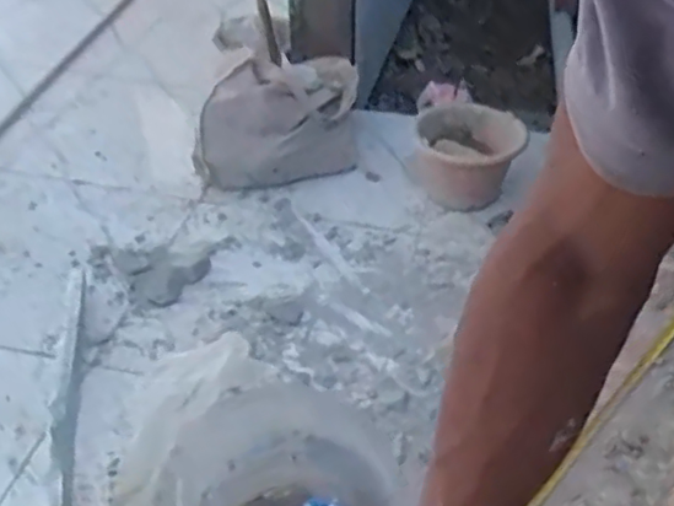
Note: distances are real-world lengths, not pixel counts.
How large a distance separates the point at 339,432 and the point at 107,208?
0.918 metres

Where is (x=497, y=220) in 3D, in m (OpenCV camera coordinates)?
(0.359, -0.073, 1.622)

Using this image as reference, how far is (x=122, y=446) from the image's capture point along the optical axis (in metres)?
1.160

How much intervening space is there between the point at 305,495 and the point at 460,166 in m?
0.784

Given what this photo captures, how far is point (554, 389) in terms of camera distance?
37.5 cm

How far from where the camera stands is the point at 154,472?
3.245 ft

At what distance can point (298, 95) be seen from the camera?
1.688m

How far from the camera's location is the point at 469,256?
155.8 cm

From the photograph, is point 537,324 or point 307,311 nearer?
point 537,324

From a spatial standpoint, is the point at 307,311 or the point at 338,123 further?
the point at 338,123

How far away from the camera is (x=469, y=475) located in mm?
391

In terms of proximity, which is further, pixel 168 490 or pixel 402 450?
pixel 402 450

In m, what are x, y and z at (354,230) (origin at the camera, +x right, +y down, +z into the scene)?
(0.038, -0.050, 1.602)

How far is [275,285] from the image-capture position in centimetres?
146.2

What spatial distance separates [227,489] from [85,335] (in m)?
0.466

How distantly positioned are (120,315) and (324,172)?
600 mm

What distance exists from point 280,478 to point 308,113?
92.9 cm

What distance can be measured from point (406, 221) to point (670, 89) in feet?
4.569

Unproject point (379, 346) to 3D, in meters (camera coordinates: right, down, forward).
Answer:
(0.079, 0.172, 1.341)

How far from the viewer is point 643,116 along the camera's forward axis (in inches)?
10.41

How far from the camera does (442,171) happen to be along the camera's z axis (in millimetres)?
1544

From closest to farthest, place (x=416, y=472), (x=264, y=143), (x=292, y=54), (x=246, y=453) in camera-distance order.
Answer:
(x=246, y=453), (x=416, y=472), (x=264, y=143), (x=292, y=54)

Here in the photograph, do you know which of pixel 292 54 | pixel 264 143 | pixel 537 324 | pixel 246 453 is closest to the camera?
pixel 537 324
